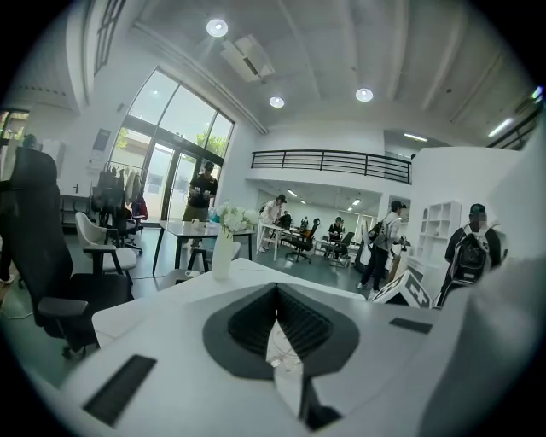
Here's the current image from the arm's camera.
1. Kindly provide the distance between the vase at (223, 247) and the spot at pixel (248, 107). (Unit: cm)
596.9
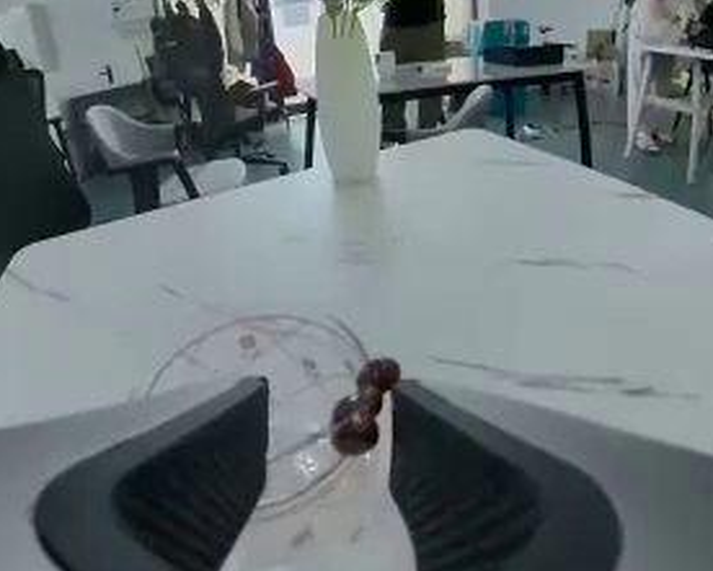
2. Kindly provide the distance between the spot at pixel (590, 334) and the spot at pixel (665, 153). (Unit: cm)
288.5
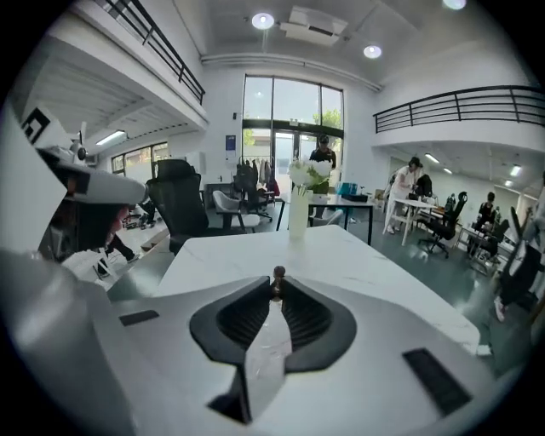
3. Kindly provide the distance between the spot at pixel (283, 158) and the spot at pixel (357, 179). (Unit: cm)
266.0
